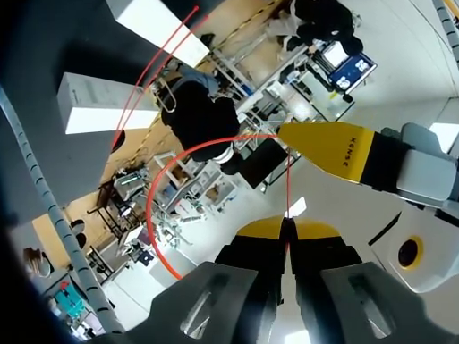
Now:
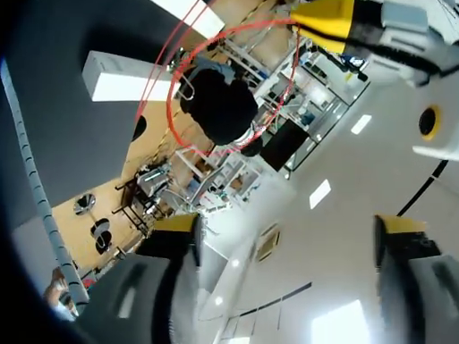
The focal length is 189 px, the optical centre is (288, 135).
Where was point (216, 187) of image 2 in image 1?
[192, 195]
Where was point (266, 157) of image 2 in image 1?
[244, 174]
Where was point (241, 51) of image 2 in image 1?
[228, 63]
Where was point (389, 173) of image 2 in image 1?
[366, 197]
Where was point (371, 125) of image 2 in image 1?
hidden
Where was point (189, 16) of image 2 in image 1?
[169, 44]
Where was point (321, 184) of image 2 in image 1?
[297, 201]
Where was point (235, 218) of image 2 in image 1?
[209, 229]
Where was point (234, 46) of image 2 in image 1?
[222, 57]
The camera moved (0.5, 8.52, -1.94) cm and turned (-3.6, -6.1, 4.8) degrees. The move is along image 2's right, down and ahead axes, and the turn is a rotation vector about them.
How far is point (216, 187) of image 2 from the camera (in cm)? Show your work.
Same point in image 1: (192, 195)
Lens distortion: too large to triangulate
Depth by eye: about 474.2 cm
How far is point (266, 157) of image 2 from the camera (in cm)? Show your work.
Same point in image 1: (244, 174)
Lens distortion: small
Without the rotation = (244, 174) rotated by (3.6, 6.1, -4.8) degrees = (268, 164)
Disparity in y = 164 - 157 = 7 px, too small to triangulate
Depth by eye: about 232.4 cm
